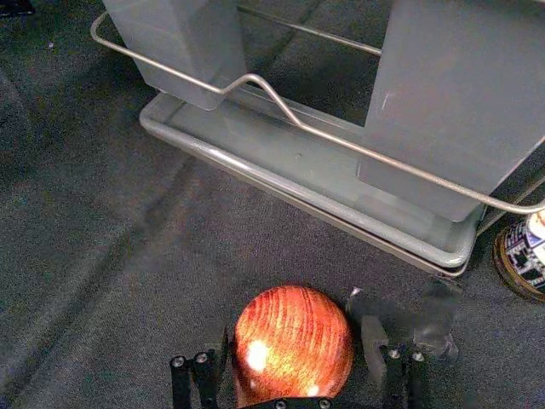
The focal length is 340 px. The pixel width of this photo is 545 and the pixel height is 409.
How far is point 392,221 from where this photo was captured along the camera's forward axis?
196mm

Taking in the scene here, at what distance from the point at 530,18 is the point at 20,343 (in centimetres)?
27.6

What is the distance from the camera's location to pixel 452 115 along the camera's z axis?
12.2 centimetres

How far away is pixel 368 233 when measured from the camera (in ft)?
0.647

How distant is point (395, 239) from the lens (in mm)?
189

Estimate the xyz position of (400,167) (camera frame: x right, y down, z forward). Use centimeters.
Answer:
(5.8, -1.7, 15.0)

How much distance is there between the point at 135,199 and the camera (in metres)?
0.228

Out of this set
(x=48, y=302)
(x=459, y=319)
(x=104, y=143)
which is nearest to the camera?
(x=459, y=319)

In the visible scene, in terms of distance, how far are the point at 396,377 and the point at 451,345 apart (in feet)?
0.260

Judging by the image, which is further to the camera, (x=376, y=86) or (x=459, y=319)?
(x=459, y=319)

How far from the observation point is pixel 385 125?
0.146m

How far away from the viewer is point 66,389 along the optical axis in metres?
0.187

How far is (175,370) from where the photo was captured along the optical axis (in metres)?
0.125

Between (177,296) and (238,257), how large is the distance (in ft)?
0.141

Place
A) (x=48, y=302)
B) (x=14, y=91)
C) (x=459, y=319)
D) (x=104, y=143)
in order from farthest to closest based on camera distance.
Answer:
1. (x=14, y=91)
2. (x=104, y=143)
3. (x=48, y=302)
4. (x=459, y=319)

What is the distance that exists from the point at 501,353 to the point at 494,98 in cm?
14.3

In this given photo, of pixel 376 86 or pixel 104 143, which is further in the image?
pixel 104 143

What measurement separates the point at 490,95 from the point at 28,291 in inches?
10.35

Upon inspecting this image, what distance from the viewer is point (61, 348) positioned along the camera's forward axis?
0.639ft

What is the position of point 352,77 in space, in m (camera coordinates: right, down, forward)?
(0.063, -0.099, 0.259)

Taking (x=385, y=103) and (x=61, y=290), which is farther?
(x=61, y=290)

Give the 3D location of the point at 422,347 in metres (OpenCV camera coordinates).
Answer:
(0.082, 0.077, 0.181)

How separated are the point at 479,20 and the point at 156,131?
0.202m
